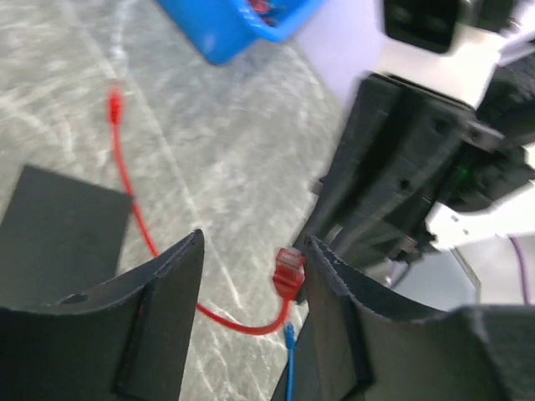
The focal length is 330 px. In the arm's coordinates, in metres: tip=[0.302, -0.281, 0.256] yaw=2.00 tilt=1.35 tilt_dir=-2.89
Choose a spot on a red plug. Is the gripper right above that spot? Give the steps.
Red plug: pixel (288, 277)
Where the gripper would land: (108, 293)
Error right in the picture ≈ 0.020 m
Error up in the picture ≈ -0.015 m, after correcting for the viewing angle (in raw pixels, the point is above the landing spot)
Picture right, in the arm's axes = (cos(yaw), sin(yaw)) = (cos(2.00), sin(2.00)) = (-0.416, 0.909)
Picture up, in the arm's axes = (-sin(yaw), cos(yaw)) = (-0.909, -0.416)
Move = error right * picture right + error up * picture up = 0.020 * (-0.416, 0.909) + (-0.015) * (-0.909, -0.416) = (0.005, 0.024) m
Target = tip + move = (0.302, -0.281) + (0.005, 0.024) = (0.307, -0.257) m
Distance to move = sqrt(0.005^2 + 0.024^2) = 0.025 m
Lined up (within 0.02 m)? 0.025 >= 0.02, so no
